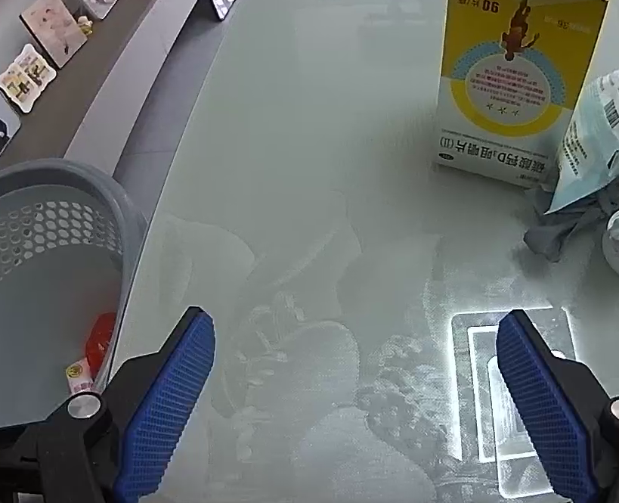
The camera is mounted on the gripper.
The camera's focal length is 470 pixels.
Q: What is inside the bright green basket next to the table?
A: The basket is grey, not green, and it has something red and a small light-coloured box inside.
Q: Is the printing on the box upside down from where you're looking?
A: Yes, the printing on the box appears upside down in my view.
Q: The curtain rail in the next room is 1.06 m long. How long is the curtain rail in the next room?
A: 1.06 m long.
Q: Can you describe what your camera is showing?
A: I see my two blue-padded gripper fingers over a pale, glossy tabletop with a yellow and white box, a light-blue packet and some grey cloth on it, and a grey basket beside it on the left.
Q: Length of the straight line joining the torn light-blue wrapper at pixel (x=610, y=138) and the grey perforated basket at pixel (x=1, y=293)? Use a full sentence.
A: Measured in 3D, the distance from the torn light-blue wrapper at pixel (x=610, y=138) to the grey perforated basket at pixel (x=1, y=293) is 474 mm.
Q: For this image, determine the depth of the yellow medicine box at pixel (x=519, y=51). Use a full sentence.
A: Along the camera's viewing axis, the yellow medicine box at pixel (x=519, y=51) is 160 mm out.
